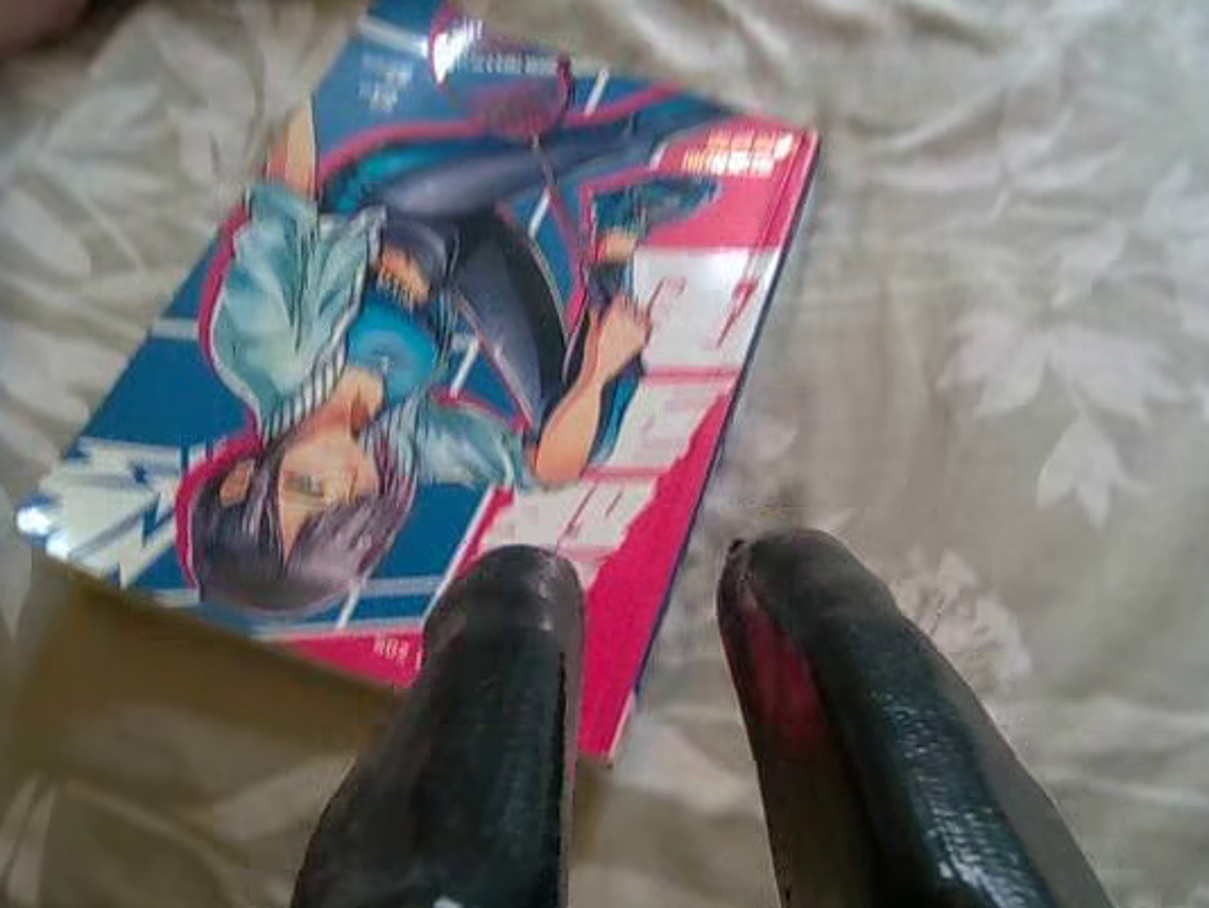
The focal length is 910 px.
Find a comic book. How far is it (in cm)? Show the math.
Pixel: (462, 333)
Edges: (195, 269), (716, 450)
Apparent span = √((716 − 195)² + (450 − 269)²) = 552 px
True span ≈ 14.8 cm
Depth = focal length × true span / apparent span = 910 × 14.8 / 552 = 24.4 cm
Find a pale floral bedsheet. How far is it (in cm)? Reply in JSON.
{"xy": [1062, 374], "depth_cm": 26.8}
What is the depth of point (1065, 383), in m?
0.27
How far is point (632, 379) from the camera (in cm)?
24.9
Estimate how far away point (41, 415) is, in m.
0.24
